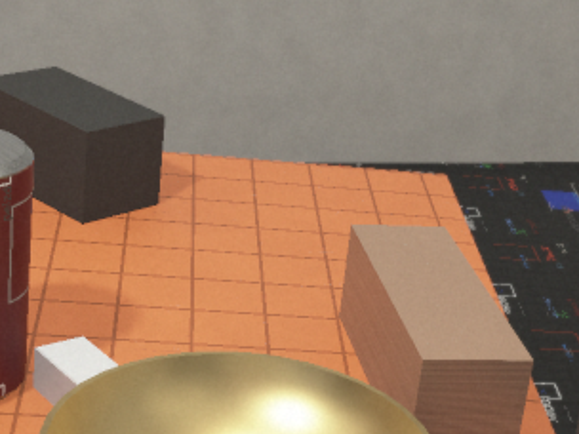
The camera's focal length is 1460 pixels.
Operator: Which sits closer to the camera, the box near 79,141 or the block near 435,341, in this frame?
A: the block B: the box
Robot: A
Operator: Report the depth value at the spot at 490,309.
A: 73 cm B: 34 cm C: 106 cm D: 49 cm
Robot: A
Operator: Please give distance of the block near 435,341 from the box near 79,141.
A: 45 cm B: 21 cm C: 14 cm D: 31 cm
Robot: D
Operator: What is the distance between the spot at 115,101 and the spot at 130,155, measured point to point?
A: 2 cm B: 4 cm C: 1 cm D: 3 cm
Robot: B
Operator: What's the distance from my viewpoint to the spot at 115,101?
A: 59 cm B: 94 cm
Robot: B
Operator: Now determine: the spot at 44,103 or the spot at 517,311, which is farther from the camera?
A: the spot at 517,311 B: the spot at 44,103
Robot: A
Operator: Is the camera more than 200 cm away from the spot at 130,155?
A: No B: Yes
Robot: A
